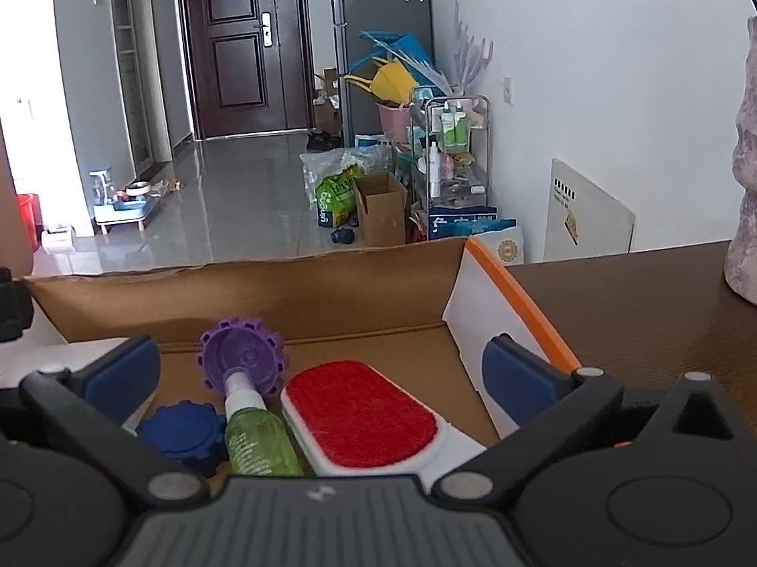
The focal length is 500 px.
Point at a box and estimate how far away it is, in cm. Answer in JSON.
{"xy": [379, 194], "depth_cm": 206.1}
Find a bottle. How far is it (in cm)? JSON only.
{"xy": [256, 435], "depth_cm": 22.5}
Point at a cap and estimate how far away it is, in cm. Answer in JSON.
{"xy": [185, 432], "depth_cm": 24.4}
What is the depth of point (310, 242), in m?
2.37
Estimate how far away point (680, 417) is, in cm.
6.4
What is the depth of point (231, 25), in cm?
418.7
